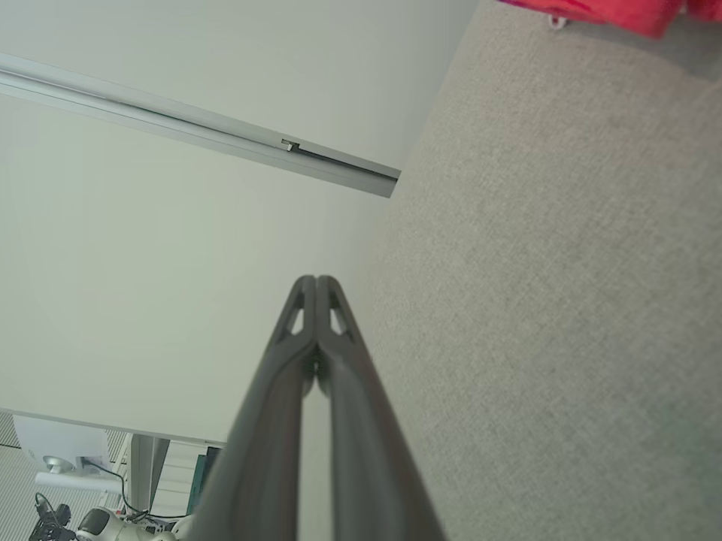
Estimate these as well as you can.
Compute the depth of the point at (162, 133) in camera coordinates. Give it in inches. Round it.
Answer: 26
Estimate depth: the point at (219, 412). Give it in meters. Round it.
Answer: 1.13
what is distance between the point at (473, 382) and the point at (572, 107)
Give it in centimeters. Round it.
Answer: 16
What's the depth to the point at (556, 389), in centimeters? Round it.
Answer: 18
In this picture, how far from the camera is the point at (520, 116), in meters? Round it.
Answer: 0.24
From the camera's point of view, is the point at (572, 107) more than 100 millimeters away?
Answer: Yes.
